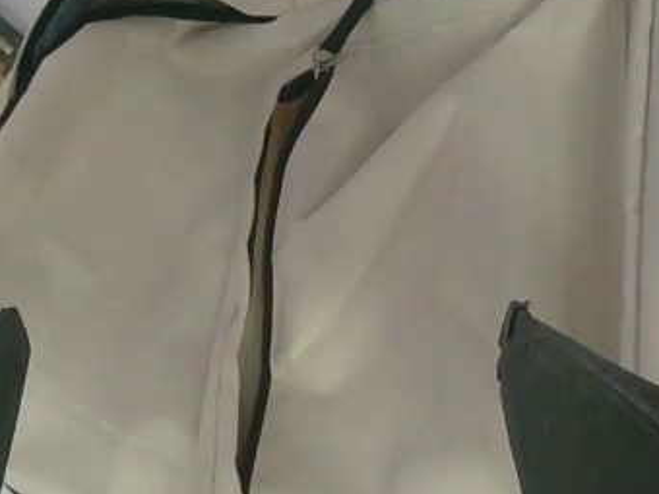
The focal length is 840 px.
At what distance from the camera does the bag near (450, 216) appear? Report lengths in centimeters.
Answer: Approx. 35.8 centimeters
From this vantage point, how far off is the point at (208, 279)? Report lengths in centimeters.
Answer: Approx. 42.2 centimeters
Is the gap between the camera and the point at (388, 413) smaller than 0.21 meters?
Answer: Nope
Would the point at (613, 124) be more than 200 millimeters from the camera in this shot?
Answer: Yep
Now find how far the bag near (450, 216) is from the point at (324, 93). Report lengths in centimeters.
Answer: Approx. 10.3 centimeters
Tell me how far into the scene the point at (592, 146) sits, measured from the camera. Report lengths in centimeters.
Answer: Approx. 35.7 centimeters
